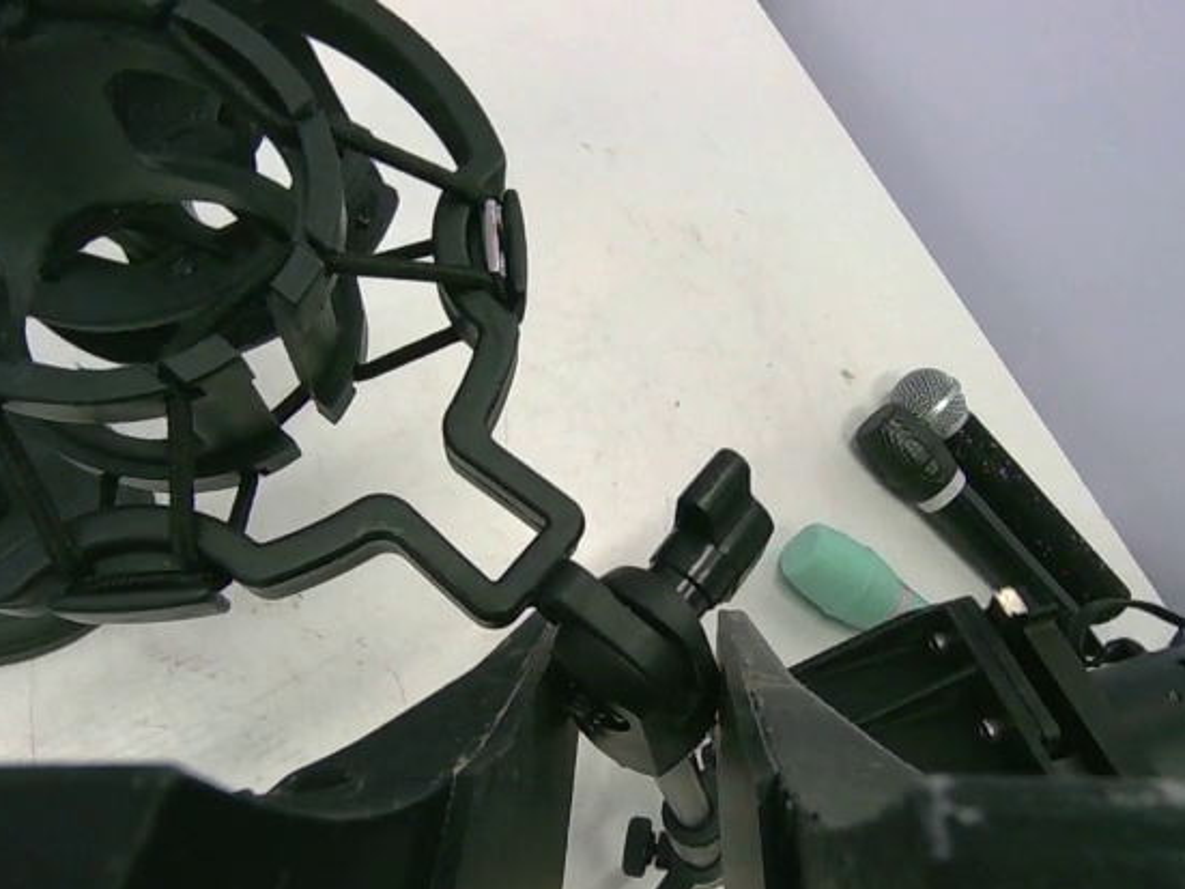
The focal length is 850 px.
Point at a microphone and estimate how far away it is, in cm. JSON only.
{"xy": [934, 397], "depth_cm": 56.8}
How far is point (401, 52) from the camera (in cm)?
13.7
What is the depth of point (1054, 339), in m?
0.717
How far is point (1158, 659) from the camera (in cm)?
25.5
